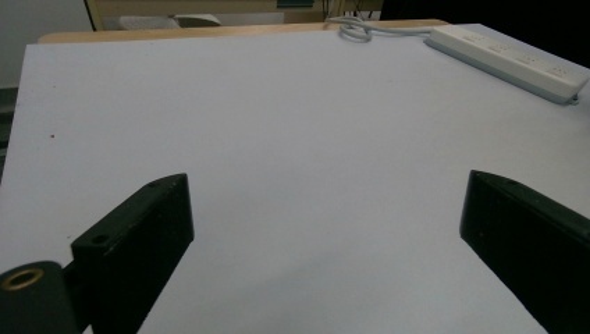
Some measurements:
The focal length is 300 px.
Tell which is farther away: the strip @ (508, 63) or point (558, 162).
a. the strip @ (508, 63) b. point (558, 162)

a.

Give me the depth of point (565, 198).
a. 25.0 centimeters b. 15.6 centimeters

a.

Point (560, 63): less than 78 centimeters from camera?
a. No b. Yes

b.

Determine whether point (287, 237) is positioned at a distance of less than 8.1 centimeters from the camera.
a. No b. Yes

a.

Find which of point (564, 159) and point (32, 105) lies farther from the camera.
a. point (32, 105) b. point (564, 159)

b.

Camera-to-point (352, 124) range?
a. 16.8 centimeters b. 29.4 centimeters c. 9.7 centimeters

b.

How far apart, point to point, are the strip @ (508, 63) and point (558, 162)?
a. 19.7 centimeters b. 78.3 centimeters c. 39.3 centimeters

a.

